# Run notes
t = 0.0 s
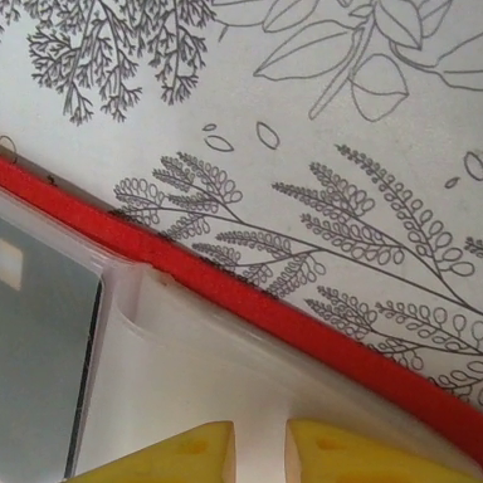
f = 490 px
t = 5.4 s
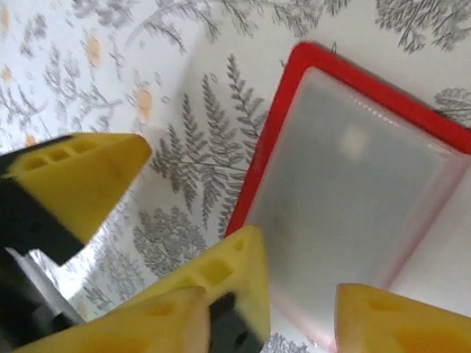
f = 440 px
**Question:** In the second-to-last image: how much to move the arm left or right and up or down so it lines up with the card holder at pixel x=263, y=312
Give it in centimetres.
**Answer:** right 0.1 centimetres and up 2.2 centimetres

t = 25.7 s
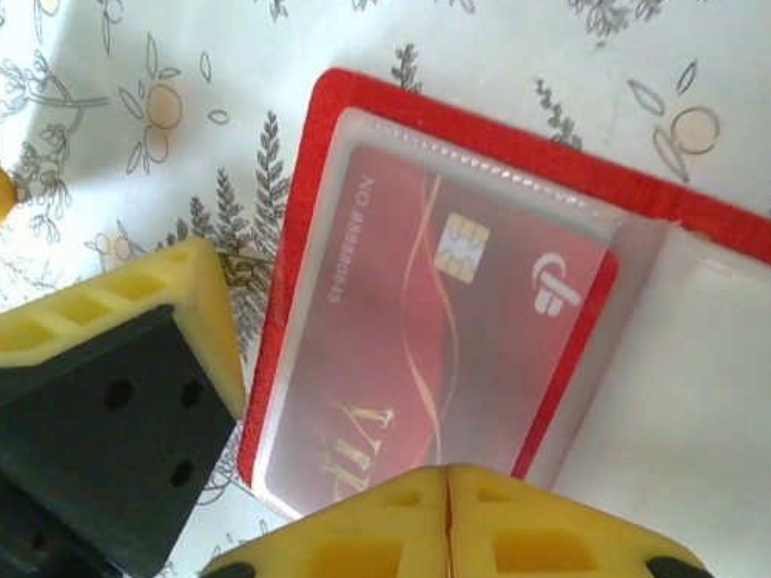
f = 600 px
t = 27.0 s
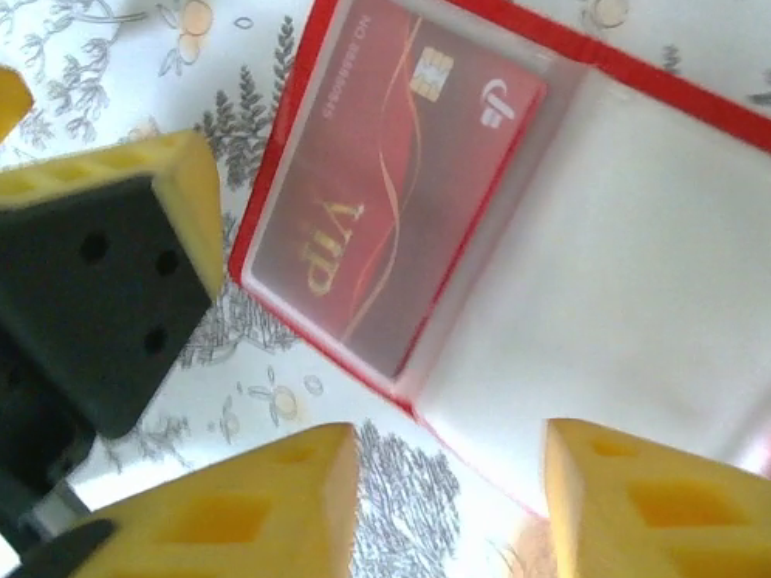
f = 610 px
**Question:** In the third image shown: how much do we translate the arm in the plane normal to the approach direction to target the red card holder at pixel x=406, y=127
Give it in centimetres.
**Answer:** left 0.8 centimetres and up 4.6 centimetres

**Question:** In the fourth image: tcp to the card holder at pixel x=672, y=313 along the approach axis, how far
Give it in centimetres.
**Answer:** 4.3 centimetres

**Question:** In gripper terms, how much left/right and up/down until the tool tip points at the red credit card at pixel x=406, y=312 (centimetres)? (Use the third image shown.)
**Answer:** left 0.8 centimetres and up 1.0 centimetres

